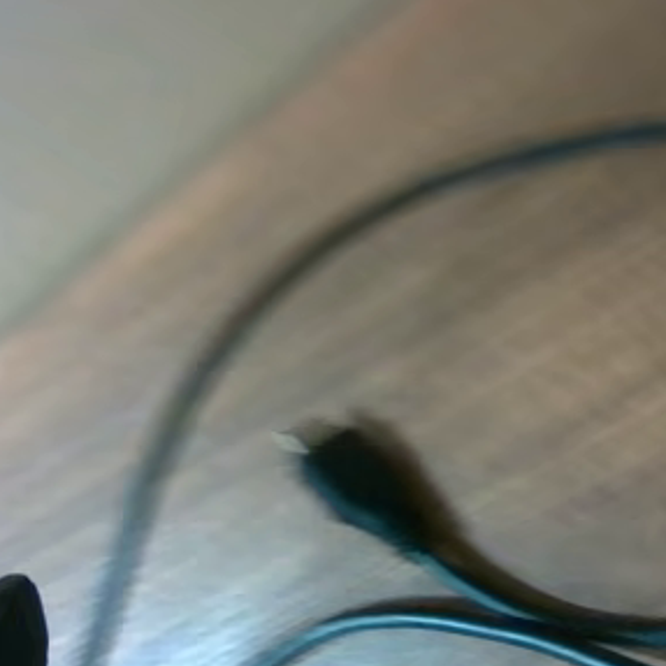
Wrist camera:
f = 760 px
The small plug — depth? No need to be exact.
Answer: around 21 centimetres
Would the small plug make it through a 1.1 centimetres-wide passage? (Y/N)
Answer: N
